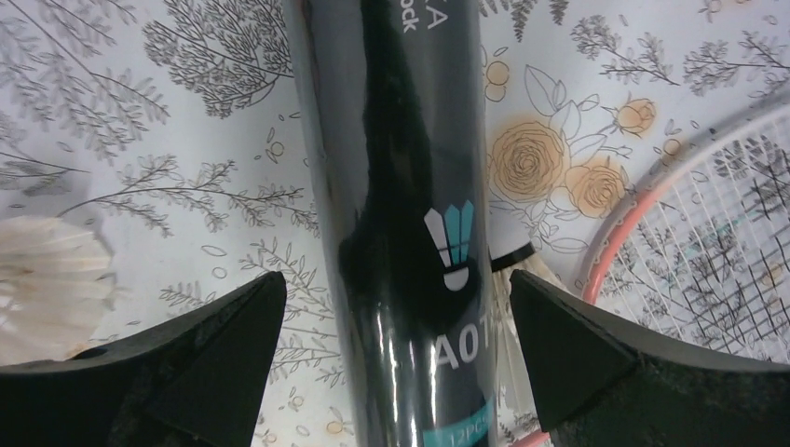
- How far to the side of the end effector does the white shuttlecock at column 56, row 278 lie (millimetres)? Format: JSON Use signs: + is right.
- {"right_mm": -159}
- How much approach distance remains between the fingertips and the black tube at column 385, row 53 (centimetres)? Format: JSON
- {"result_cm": 2.8}
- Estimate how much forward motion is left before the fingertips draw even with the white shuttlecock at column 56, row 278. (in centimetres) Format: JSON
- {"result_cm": 1.9}
